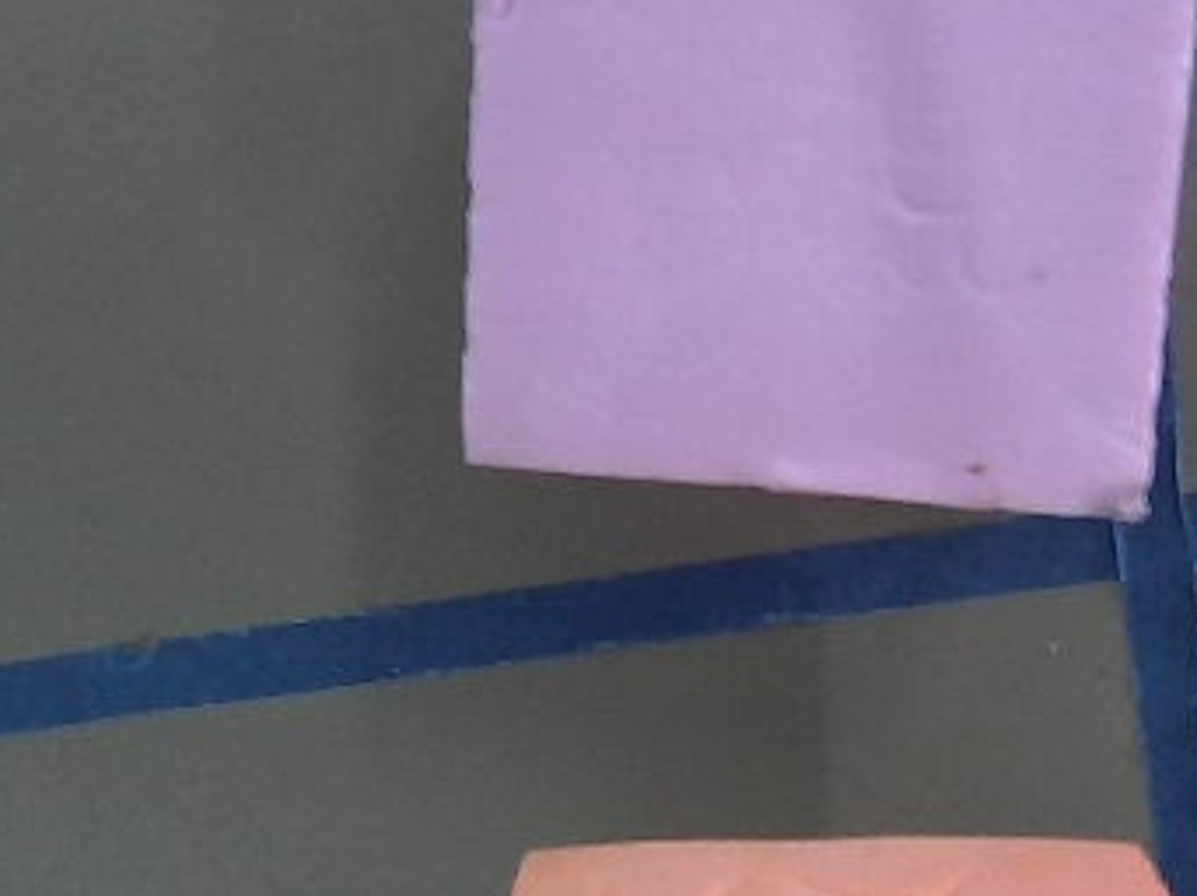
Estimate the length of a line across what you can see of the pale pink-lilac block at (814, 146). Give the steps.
Real span ≈ 6.2 cm
Opposite edges: (470, 126), (1179, 168)
Apparent span = √((1179 - 470)² + (168 - 126)²) = 710 px
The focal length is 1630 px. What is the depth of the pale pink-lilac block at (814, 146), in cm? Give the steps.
Depth = focal length · real span / apparent span = 1630 · 6.2 / 710 = 14.2 cm
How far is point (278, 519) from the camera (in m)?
0.211
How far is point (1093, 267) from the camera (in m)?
0.143
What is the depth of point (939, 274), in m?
0.144
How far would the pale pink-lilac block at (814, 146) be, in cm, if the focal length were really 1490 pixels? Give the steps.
Depth = focal length · real span / apparent span = 1490 · 6.2 / 710 = 13.0 cm
